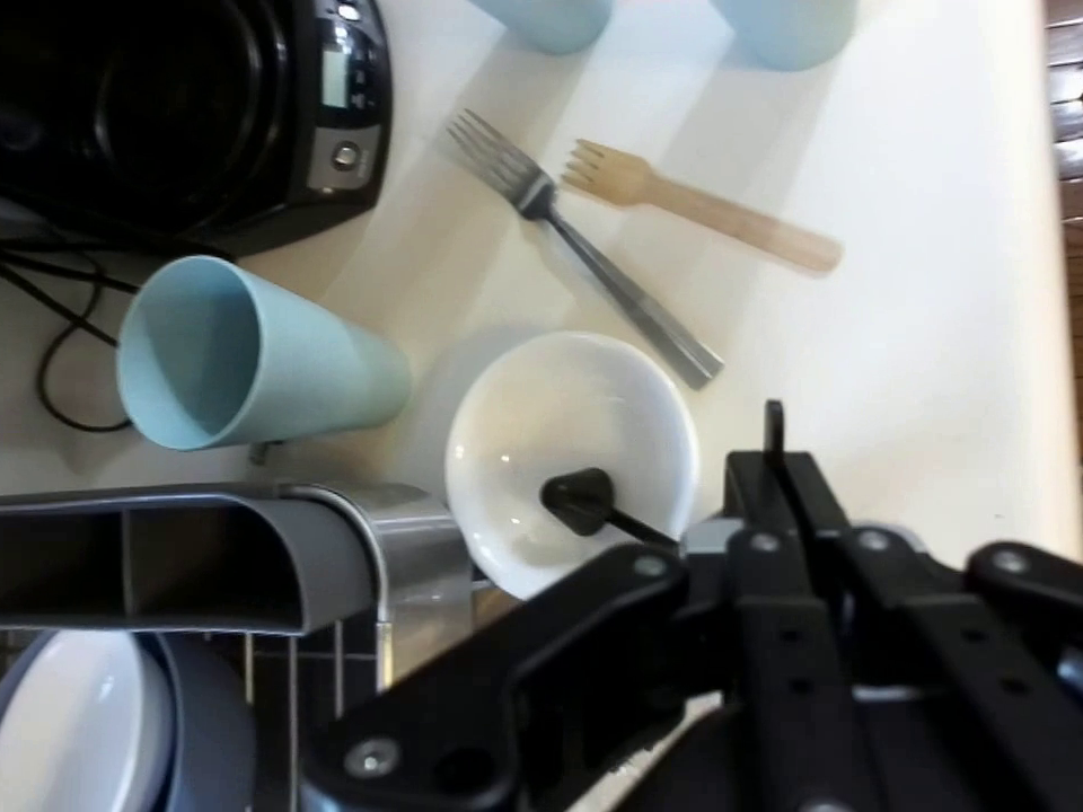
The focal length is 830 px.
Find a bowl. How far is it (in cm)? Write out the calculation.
Pixel: (504, 411)
Edges: (448, 504), (683, 402)
Size in the image = √((683 − 448)² + (504 − 402)²) = 256 px
True size ≈ 13.4 cm
Distance from the camera = focal length × true size ÷ size in the image = 830 × 13.4 ÷ 256 = 43.4 cm
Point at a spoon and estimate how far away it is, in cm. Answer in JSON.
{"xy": [583, 502], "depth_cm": 40.4}
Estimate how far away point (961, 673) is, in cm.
9.1
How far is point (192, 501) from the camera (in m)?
0.33
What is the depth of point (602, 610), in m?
0.11
